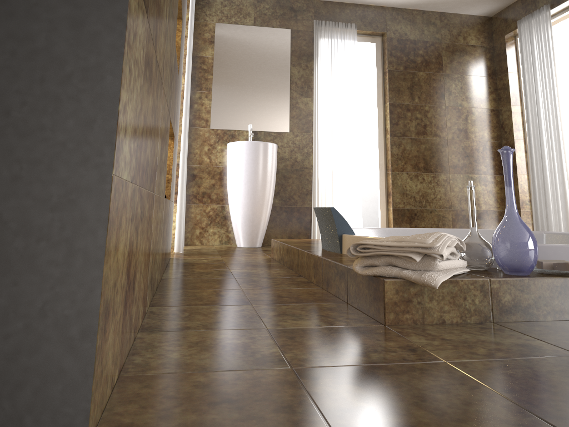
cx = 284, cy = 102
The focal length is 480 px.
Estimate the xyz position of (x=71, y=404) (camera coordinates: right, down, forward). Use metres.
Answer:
(-0.28, 0.40, 0.64)

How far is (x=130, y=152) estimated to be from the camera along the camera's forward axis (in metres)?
0.90

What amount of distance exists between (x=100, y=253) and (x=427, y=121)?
15.3 ft

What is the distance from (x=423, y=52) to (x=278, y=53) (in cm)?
159

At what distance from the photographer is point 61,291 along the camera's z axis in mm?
669

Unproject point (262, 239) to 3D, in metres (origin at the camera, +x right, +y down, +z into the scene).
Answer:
(-0.19, 1.19, 4.18)

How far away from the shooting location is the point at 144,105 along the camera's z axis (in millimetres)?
1075

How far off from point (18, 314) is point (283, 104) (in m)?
4.13

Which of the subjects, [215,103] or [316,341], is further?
[215,103]

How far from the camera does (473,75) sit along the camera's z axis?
17.2ft

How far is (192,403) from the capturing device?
0.78 m

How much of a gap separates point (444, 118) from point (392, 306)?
13.0 ft

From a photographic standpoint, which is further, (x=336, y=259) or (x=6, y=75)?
(x=336, y=259)

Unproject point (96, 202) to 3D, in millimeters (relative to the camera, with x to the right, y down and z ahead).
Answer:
(-275, 145, 701)

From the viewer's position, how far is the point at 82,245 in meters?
0.69

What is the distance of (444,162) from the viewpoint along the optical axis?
4.96 metres

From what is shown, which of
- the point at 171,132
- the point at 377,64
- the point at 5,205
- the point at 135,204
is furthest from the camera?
the point at 377,64

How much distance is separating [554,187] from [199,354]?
4.17 meters

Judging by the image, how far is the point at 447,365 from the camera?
3.29 ft

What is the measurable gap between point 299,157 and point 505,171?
315 cm

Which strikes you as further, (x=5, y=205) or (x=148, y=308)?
(x=148, y=308)

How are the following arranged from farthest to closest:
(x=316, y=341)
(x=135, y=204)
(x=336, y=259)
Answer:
(x=336, y=259)
(x=316, y=341)
(x=135, y=204)

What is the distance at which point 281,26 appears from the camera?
4942 mm
